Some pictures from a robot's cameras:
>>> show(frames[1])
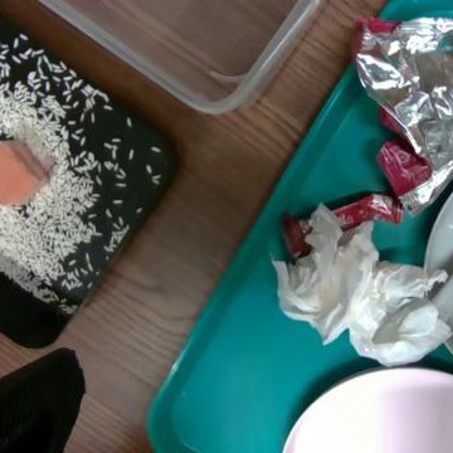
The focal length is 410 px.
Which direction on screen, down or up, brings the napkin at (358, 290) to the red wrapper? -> up
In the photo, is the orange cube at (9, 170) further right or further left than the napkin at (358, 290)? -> left
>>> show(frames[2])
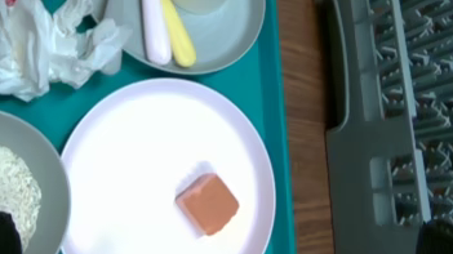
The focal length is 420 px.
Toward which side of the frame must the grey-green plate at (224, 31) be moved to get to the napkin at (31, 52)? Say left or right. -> left
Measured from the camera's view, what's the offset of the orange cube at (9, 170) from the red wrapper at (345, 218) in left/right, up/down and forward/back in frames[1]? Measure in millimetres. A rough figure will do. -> left: 232 mm; up: 33 mm; forward: 7 mm
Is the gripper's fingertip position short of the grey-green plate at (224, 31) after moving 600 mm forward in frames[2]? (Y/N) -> N
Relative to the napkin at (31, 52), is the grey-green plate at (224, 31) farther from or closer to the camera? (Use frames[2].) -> farther
